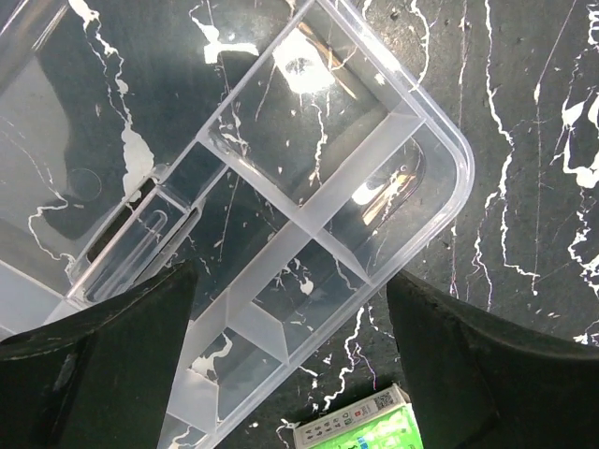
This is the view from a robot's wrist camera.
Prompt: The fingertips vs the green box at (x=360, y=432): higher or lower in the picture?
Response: Higher

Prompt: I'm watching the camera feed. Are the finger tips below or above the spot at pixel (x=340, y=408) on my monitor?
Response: Above

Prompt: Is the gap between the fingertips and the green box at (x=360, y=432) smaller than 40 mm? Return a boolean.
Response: False

